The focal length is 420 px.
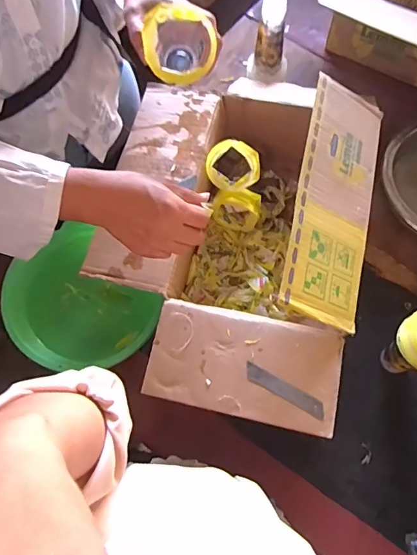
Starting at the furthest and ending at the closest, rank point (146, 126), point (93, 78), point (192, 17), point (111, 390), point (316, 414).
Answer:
point (146, 126) > point (93, 78) > point (316, 414) > point (192, 17) > point (111, 390)

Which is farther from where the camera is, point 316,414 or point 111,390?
point 316,414

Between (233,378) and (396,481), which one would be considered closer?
(233,378)

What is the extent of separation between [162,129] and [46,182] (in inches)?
10.51

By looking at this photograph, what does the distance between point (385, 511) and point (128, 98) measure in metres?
0.733

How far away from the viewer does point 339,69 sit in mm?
830

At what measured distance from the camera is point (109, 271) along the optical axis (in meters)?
0.560

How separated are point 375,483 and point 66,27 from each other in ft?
2.246

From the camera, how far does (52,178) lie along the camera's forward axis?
1.361 feet

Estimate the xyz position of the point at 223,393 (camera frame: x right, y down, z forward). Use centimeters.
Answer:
(1.7, 13.9, 50.3)

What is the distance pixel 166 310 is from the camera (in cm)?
53.2

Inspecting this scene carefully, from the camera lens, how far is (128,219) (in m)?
0.425

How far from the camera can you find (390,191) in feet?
2.228

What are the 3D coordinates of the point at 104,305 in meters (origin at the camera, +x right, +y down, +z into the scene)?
(-0.161, 0.044, 0.650)

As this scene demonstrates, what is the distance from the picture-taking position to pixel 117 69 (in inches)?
24.08

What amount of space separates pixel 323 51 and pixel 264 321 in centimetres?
62.3

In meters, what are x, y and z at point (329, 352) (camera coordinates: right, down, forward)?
(0.146, 0.091, 0.510)

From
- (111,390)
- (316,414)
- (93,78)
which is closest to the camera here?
(111,390)

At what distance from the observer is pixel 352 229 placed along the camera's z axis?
0.544 meters

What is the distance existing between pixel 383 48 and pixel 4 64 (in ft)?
2.206

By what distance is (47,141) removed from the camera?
56.0 cm

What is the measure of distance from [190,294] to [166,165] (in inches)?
7.83

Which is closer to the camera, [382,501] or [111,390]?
[111,390]
